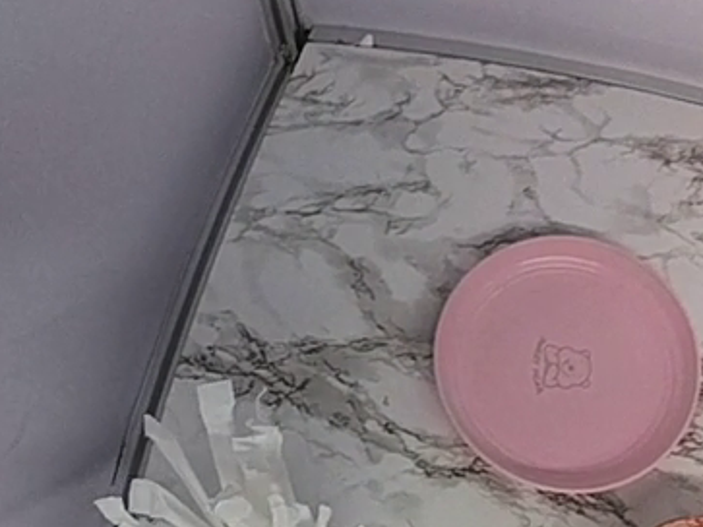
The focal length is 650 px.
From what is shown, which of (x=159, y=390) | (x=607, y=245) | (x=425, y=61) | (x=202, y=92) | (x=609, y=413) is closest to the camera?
(x=609, y=413)

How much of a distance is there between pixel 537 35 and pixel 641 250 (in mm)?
254

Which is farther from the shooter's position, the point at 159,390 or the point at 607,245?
the point at 159,390

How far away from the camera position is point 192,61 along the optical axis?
54.6 cm

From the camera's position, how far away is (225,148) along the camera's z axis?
0.626m

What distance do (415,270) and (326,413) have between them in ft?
0.443

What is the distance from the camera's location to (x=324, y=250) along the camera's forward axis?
0.544 metres

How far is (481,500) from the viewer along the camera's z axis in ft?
1.420

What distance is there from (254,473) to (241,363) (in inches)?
10.56

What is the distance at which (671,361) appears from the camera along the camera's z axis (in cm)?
44.9

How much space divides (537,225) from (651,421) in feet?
0.614

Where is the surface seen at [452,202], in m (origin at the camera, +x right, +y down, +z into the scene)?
(0.085, -0.052, 0.550)

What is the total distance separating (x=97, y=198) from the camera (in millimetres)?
458

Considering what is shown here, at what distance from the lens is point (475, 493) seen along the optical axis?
0.436 meters

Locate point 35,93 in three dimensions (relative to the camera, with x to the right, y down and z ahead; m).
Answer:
(-0.200, -0.108, 0.375)

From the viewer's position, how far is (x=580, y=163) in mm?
553

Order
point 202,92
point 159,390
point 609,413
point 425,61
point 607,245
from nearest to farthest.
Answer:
point 609,413 < point 607,245 < point 159,390 < point 202,92 < point 425,61

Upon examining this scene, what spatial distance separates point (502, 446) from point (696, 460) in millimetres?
149

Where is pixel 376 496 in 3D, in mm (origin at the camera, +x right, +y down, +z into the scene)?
(16, 165, 445)

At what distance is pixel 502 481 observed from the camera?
17.19 inches

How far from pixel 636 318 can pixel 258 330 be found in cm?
29.7

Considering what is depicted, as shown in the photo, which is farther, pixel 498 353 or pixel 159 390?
pixel 159 390

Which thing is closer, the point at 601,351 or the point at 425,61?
the point at 601,351
